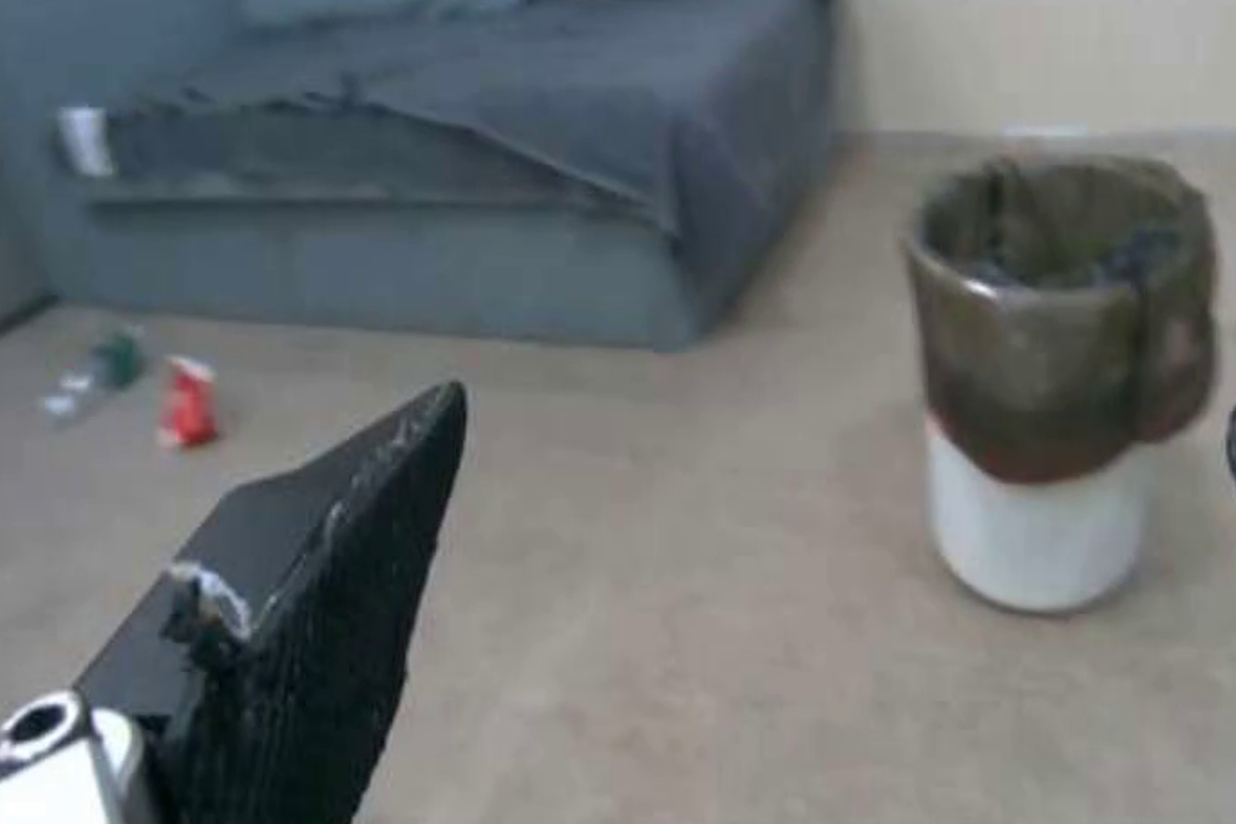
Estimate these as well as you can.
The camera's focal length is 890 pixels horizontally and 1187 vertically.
Query: Before I do anything, I need to know how wide the trash bin at (x=1104, y=328) is.
[A] 8.2 centimeters
[B] 22.8 centimeters
[C] 4.9 centimeters
[D] 13.6 centimeters
Result: B
